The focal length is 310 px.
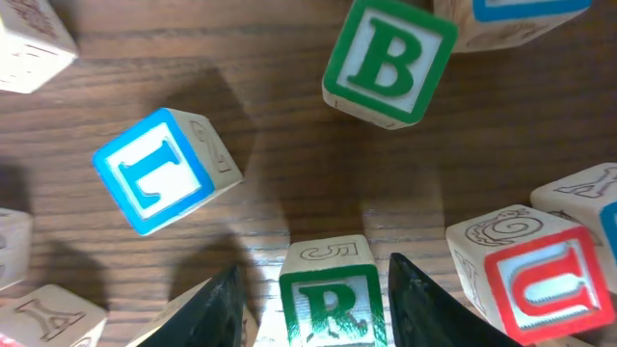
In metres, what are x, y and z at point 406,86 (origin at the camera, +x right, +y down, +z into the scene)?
(0.028, -0.024, 0.087)

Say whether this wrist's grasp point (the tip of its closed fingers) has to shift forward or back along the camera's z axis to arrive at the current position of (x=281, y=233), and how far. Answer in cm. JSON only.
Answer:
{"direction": "forward", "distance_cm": 3.0}

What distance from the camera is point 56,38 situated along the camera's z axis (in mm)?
116

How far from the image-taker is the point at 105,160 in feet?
0.314

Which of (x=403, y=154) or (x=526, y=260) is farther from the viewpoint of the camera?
(x=403, y=154)

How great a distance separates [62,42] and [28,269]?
97 millimetres

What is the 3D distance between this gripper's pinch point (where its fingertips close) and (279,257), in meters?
0.032

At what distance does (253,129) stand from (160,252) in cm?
6.4

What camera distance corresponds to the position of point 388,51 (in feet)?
0.284

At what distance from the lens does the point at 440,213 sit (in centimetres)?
11.9

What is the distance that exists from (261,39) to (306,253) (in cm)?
8.1

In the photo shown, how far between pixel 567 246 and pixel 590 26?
3.17 inches

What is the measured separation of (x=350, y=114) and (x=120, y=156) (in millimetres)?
78

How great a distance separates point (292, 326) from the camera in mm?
95

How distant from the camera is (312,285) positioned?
94 millimetres

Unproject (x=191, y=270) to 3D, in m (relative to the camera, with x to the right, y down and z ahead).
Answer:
(-0.047, 0.041, 0.129)

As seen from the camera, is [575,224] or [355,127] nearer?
[575,224]

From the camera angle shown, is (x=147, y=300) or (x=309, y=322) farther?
(x=147, y=300)

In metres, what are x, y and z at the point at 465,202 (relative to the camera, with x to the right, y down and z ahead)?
(0.061, 0.012, 0.118)

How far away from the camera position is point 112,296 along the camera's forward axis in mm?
132

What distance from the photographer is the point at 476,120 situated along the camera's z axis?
0.378 ft

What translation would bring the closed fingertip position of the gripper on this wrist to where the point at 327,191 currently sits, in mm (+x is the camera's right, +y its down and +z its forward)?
(9, -27, 27)

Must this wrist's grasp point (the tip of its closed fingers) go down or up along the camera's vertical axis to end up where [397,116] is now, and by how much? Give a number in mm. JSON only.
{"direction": "up", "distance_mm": 51}

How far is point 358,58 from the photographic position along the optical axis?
8.7cm

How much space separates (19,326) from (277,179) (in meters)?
0.105
